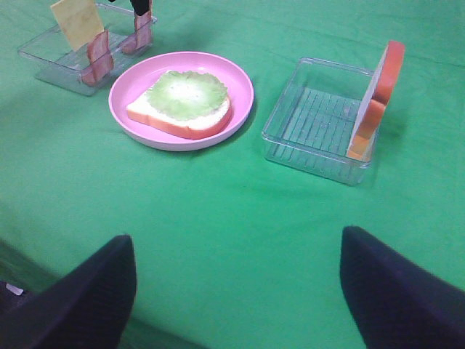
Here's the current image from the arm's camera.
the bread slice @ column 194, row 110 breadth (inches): 5
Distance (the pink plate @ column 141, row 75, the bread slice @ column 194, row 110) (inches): 5
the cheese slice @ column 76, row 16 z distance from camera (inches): 21
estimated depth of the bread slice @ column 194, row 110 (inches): 20
